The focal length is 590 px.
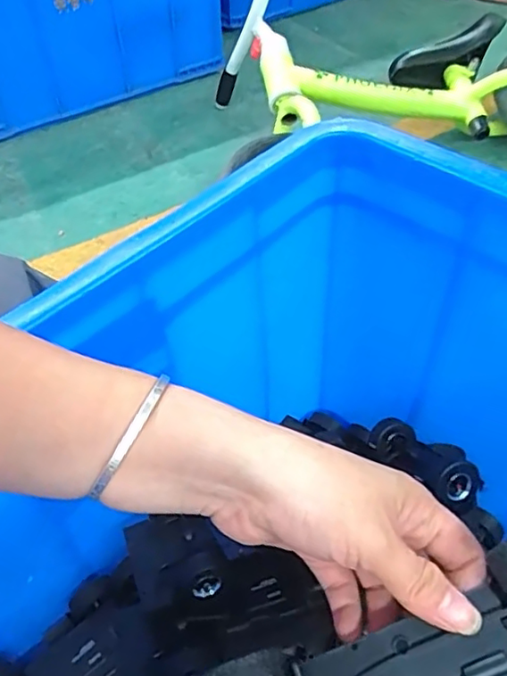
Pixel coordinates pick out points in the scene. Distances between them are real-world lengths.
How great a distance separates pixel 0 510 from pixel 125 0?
3.135 feet

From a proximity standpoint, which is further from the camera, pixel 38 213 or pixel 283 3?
pixel 283 3

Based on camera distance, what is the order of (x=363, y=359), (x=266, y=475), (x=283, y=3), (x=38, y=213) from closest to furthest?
1. (x=266, y=475)
2. (x=363, y=359)
3. (x=38, y=213)
4. (x=283, y=3)

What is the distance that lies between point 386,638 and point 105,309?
0.213m

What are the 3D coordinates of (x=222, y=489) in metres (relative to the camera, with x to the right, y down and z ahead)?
(-0.012, 0.058, 0.225)

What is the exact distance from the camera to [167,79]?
1152mm

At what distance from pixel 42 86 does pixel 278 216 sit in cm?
82.4

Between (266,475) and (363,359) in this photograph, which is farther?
(363,359)

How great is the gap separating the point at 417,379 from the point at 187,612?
248 millimetres

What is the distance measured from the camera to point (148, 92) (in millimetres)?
1146

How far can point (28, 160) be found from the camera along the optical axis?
1038 millimetres

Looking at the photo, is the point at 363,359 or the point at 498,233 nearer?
the point at 498,233

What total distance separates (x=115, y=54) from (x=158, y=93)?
0.369ft

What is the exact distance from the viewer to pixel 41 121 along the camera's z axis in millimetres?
1057

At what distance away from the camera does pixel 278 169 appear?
38.1cm

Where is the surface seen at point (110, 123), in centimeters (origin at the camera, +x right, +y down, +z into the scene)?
(-27.3, -40.7, 108.8)

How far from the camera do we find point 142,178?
3.261 feet

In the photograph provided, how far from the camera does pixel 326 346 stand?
514mm

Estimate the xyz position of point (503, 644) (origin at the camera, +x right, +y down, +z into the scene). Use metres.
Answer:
(0.092, 0.113, 0.228)

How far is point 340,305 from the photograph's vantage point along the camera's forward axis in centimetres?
49.2

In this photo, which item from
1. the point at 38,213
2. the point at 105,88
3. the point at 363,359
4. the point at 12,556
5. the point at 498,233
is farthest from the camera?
the point at 105,88

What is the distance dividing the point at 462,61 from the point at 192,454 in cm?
98.3

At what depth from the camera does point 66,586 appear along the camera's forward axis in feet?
1.557
